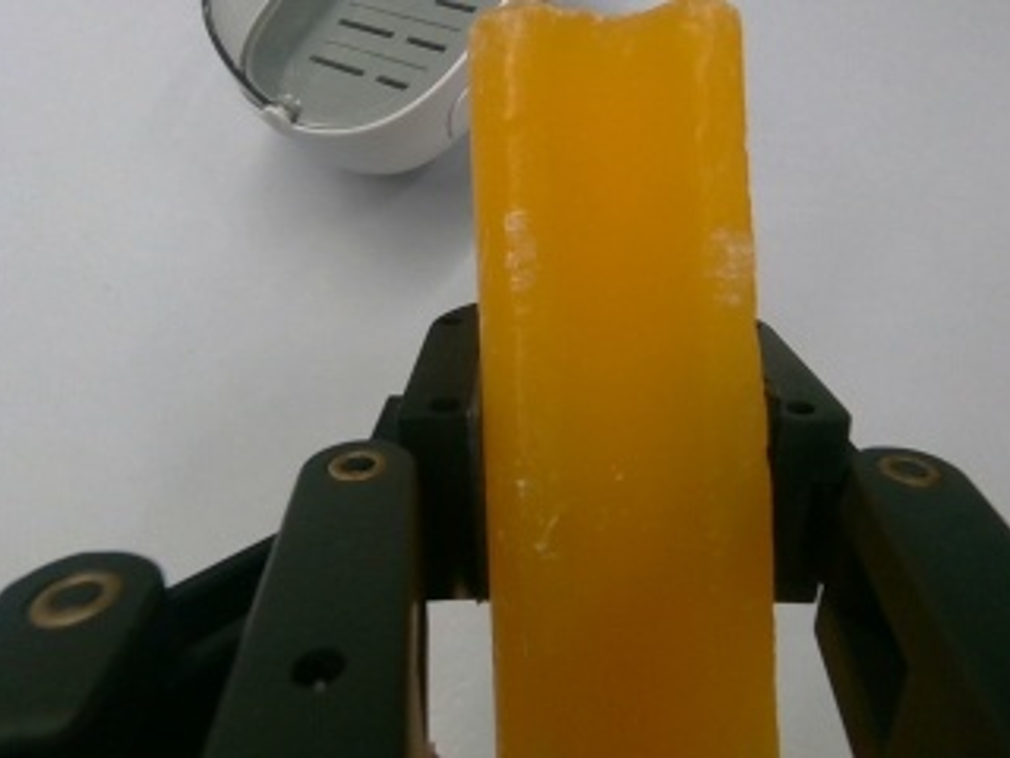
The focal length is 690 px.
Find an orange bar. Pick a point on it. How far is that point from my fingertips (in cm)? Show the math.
Where the fingertips would meet: pixel (579, 349), depth ≈ 10.8 cm
Orange bar: pixel (613, 393), depth ≈ 7.8 cm
Ahead = object depth − fingertip depth = 7.8 − 10.8 = -3.0 cm
Right of the fingertips ≈ 0.3 cm
Down from the fingertips ≈ 0.6 cm
Total distance = √(ahead² + right² + down²) = √((-3.0)² + 0.3² + 0.6²) = 3.1 cm
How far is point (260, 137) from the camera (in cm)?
25.5
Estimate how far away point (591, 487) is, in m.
0.077
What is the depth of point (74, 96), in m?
0.264
